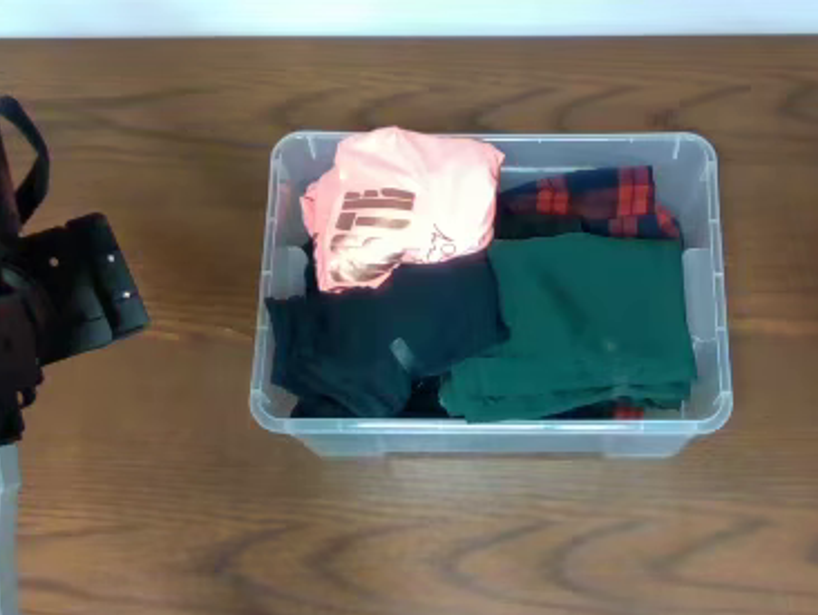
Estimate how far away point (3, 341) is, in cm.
38.8
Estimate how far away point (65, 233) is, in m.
0.528
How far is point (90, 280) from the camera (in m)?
0.537
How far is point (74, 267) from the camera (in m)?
0.533
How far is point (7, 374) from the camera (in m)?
0.388
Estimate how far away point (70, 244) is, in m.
0.530
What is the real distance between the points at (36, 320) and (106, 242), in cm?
13.6
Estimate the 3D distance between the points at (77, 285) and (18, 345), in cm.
14.3
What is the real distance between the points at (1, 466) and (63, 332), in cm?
16.9
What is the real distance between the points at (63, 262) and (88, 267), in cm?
1.2
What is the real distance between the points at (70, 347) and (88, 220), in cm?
7.2
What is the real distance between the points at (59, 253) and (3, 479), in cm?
18.3
